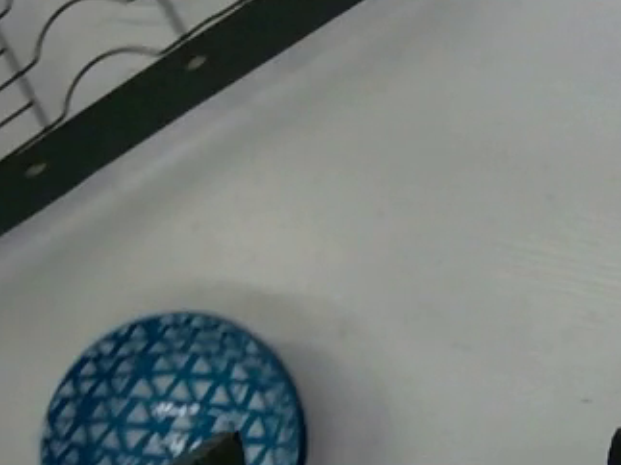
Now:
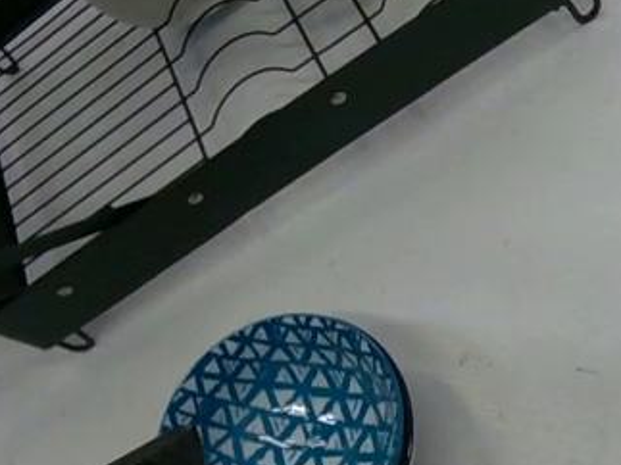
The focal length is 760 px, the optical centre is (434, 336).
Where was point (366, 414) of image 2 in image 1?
[251, 399]
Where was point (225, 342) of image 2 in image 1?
[100, 345]
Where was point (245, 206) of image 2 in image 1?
[91, 167]
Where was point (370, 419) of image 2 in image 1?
[256, 404]
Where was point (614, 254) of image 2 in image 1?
[486, 232]
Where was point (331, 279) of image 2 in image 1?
[197, 246]
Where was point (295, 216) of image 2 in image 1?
[148, 172]
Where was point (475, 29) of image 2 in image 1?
out of view
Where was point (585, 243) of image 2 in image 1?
[458, 219]
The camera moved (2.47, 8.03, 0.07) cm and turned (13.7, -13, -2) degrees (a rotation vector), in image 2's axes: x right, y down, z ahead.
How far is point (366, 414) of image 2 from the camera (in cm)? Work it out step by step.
Same point in image 1: (251, 399)
Lens distortion: small
With the camera's turn undone = (251, 399) rotated by (-13.7, 13, 2) degrees = (418, 582)
Parallax in y = 582 - 414 = 168 px
Pixels from centre = 582 - 336 = 246 px
Depth = (focal length * move down - pixels from centre * move ahead) / parallax = (760 * 8.03 - 246 * 0.07) / 168 = (6102.8 - 17.22) / 168 = 6085.58 / 168 = 36.2 cm
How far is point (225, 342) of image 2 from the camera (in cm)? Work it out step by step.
Same point in image 1: (100, 345)
Lens distortion: small
With the camera's turn undone = (100, 345) rotated by (-13.7, 13, 2) degrees = (281, 516)
Parallax in y = 516 - 342 = 174 px
Pixels from centre = 516 - 336 = 180 px
Depth = (focal length * move down - pixels from centre * move ahead) / parallax = (760 * 8.03 - 180 * 0.07) / 174 = (6102.8 - 12.6) / 174 = 6090.2 / 174 = 35.0 cm
